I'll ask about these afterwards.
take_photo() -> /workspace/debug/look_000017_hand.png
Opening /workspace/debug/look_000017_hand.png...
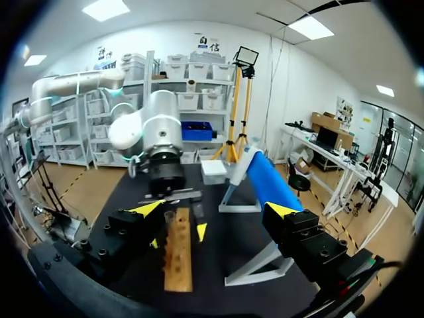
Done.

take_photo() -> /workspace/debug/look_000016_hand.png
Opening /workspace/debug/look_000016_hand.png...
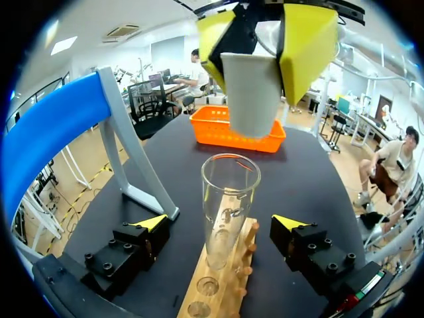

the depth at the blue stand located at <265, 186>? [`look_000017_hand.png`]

0.8 feet

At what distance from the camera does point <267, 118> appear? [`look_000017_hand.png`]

8.3 feet

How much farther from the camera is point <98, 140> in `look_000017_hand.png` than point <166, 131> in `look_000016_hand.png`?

3.9 feet

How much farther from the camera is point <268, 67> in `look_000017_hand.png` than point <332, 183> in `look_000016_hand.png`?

5.9 feet

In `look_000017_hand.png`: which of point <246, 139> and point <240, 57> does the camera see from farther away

point <246, 139>

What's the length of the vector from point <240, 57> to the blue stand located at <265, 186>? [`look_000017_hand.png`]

5.4 feet

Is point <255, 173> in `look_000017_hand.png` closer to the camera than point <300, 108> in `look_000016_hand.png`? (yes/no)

yes

